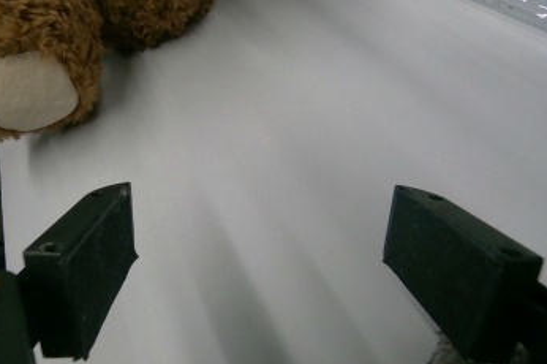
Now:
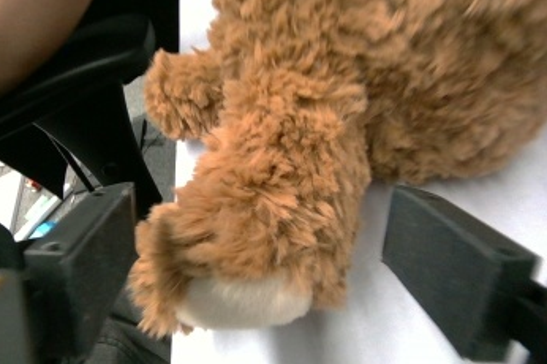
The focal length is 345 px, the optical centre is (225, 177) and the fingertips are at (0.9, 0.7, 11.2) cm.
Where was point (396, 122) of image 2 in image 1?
out of view
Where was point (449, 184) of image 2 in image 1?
[171, 41]
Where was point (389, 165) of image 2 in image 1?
[124, 26]
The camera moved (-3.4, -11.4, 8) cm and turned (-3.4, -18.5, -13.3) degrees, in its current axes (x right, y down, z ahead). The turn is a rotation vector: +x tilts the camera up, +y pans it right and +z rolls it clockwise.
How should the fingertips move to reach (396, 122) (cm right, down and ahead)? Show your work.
In image 1: out of view, so can't triangulate
Depth by eye ≈ 12.6 cm
Right of the camera = (x − centre x) × depth ÷ focal length = (396 − 225) × 12.6 ÷ 345 = 6.2 cm
Down from the camera = (y − centre y) × depth ÷ focal length = (122 − 177) × 12.6 ÷ 345 = -2.0 cm
From the fingertips = (right, down, depth) − fingertips = (6.2, -2.0, 12.6) − (0.9, 0.7, 11.2) = (5.3, -2.7, 1.4) cm
Would the fingertips close on that exact spot? no
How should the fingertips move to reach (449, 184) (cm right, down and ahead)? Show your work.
In image 1: (171, 41)
Lens distortion: small
With the camera's turn undone = (171, 41) rotated by (3.4, 18.5, 13.3) degrees = (319, 18)
Disparity in y = 18 − 184 = -166 px
Pixels from centre = 18 − 177 = -159 px
Depth = (focal length × move down − pixels from centre × move ahead) ÷ disparity = (345 × (-11.4) − (-159) × 8) ÷ (-166) = (-3933 − (-1272)) ÷ (-166) = -2661 ÷ (-166) = 16.0 cm
Right of the camera = (x − centre x) × depth ÷ focal length = (449 − 225) × 16.0 ÷ 345 = 10.4 cm
Down from the camera = (y − centre y) × depth ÷ focal length = (184 − 177) × 16.0 ÷ 345 = 0.3 cm
From the fingertips = (right, down, depth) − fingertips = (10.4, 0.3, 16.0) − (0.9, 0.7, 11.2) = (9.5, -0.4, 4.8) cm
Would the fingertips close on that exact spot? no
